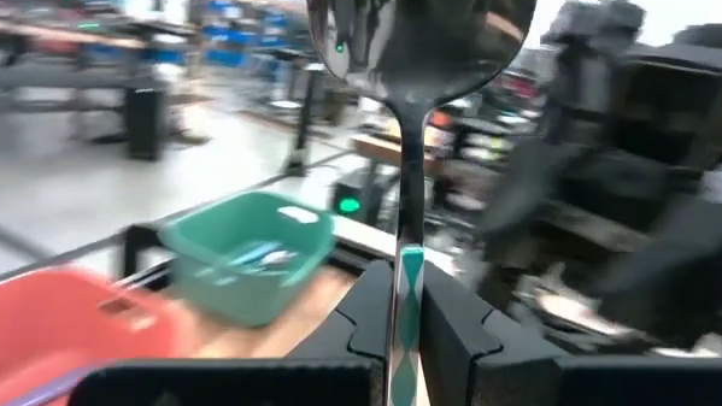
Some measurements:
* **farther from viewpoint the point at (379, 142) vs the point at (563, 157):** the point at (379, 142)
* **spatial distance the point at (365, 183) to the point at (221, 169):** 2.0 meters
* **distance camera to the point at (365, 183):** 1.7 meters
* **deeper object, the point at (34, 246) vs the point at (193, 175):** the point at (193, 175)
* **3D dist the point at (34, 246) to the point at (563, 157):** 2.3 meters
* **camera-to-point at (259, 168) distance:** 3.5 meters
